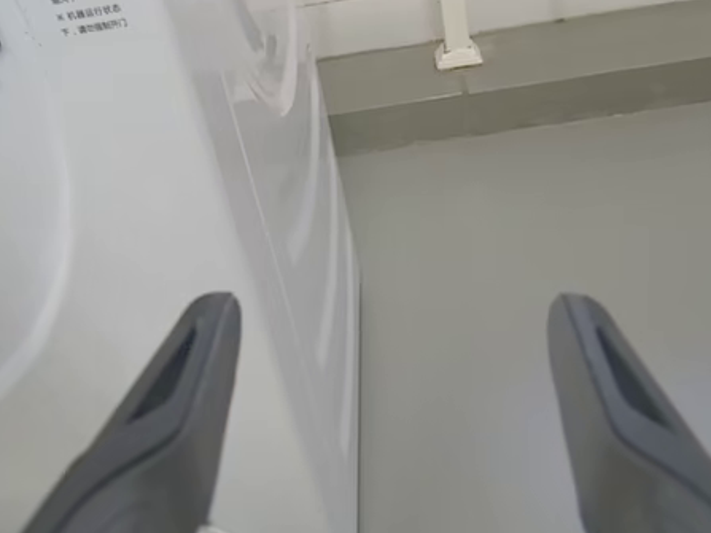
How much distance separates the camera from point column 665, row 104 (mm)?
1087
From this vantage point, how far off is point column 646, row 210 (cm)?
90.5
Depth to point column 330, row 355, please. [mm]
595
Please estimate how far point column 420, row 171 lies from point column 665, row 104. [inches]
14.4
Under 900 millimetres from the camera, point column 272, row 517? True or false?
True.
